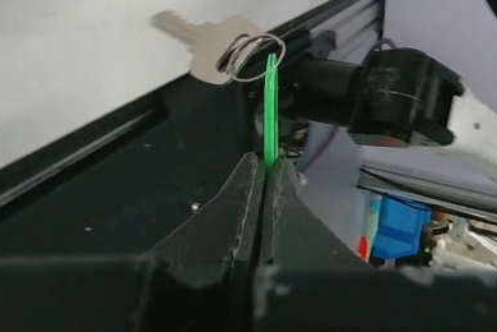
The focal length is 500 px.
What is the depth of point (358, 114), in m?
0.440
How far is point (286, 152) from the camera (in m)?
0.504
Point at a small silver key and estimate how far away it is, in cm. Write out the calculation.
Pixel: (209, 41)
Endpoints: (203, 81), (207, 24)
Span in pixels = √((207 − 203)² + (81 − 24)²) = 57 px
Physical span ≈ 4.0 cm
Depth = focal length × physical span ÷ span in pixels = 500 × 4.0 ÷ 57 = 35.1 cm
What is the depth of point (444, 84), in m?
0.423
